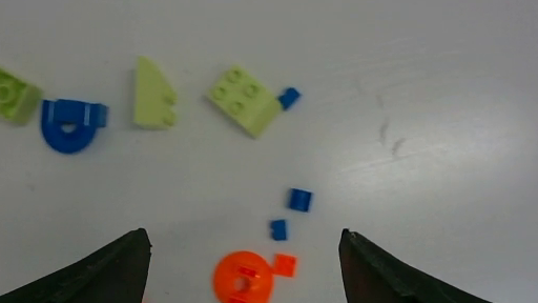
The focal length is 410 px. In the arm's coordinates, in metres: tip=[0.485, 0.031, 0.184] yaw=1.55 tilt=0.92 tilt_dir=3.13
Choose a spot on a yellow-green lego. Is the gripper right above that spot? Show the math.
Yellow-green lego: at (1, 93)
Going straight down, the gripper lands at: (254, 224)
Offset right in the image ≈ -0.185 m
Offset up in the image ≈ 0.097 m
Image right, in the arm's axes = (cos(yaw), sin(yaw)) = (cos(1.55), sin(1.55)) = (0.021, 1.000)
Image up, in the arm's axes = (-sin(yaw), cos(yaw)) = (-1.000, 0.021)
Move = offset right · image right + offset up · image up = -0.185 · (0.021, 1.000) + 0.097 · (-1.000, 0.021) = (-0.101, -0.183) m
New position = tip + move = (0.485, 0.031) + (-0.101, -0.183) = (0.384, -0.152) m
Length of the move = √((-0.101)² + (-0.183)²) = 0.209 m
Lined up (within 0.02 m)? 0.209 ≥ 0.02, so no
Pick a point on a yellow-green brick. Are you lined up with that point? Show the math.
Yellow-green brick: at (156, 96)
Going straight down, the gripper lands at: (254, 224)
Offset right in the image ≈ -0.068 m
Offset up in the image ≈ 0.091 m
Image right, in the arm's axes = (cos(yaw), sin(yaw)) = (cos(1.55), sin(1.55)) = (0.021, 1.000)
Image up, in the arm's axes = (-sin(yaw), cos(yaw)) = (-1.000, 0.021)
Move = offset right · image right + offset up · image up = -0.068 · (0.021, 1.000) + 0.091 · (-1.000, 0.021) = (-0.092, -0.066) m
New position = tip + move = (0.485, 0.031) + (-0.092, -0.066) = (0.393, -0.035) m
Length of the move = √((-0.092)² + (-0.066)²) = 0.113 m
Lined up (within 0.02 m)? 0.113 ≥ 0.02, so no
